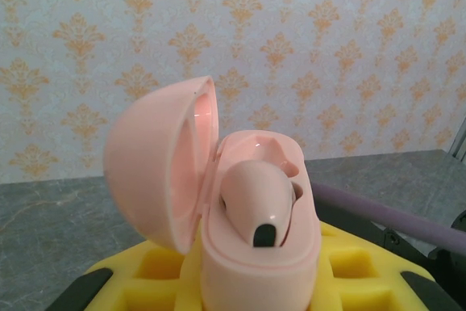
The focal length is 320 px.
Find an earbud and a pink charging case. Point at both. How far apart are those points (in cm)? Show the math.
Earbud: pixel (257, 190), depth: about 5.5 cm
Pink charging case: pixel (168, 166), depth: about 5.6 cm
Difference in the image plane: about 1.6 cm
Depth difference = 5.6 - 5.5 = 0.1 cm
Total distance = sqrt(difference in the image plane^2 + depth difference^2) = sqrt(1.6^2 + 0.1^2) = 1.6 cm
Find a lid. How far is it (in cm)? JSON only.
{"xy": [160, 145], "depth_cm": 5.7}
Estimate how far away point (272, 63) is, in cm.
52.4
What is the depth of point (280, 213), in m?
0.053
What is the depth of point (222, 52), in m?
0.485
